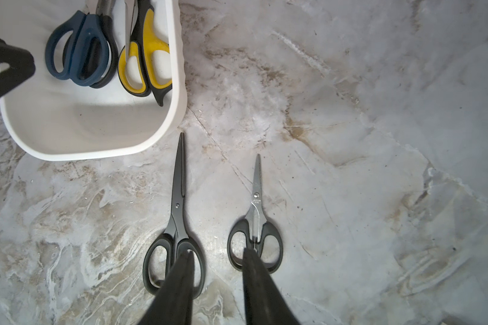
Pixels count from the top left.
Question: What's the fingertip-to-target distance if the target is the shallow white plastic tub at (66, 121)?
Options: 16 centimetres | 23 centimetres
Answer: 23 centimetres

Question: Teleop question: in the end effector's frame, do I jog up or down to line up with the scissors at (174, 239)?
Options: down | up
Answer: down

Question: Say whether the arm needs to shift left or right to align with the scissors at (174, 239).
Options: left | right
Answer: left

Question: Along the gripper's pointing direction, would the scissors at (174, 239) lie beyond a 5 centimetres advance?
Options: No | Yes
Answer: Yes

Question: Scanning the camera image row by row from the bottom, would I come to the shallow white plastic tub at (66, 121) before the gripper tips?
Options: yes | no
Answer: no

